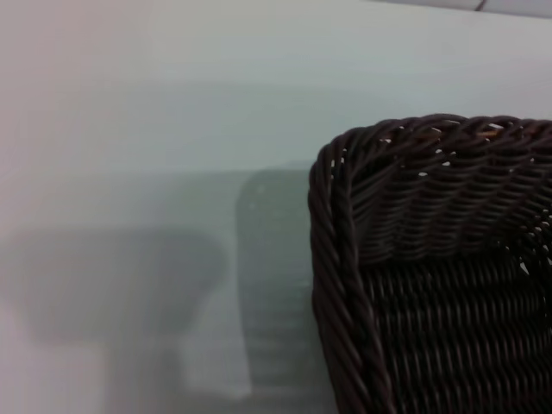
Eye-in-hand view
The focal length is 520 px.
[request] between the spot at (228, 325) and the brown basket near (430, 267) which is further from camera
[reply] The brown basket near (430, 267)
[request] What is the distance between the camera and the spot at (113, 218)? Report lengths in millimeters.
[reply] 267 millimeters
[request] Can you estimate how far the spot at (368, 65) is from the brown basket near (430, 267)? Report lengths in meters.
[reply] 0.154 meters
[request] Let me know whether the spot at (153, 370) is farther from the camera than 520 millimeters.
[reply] No
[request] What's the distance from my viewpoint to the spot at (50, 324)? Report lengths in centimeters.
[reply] 23.6 centimeters
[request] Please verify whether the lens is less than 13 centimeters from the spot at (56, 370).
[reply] No
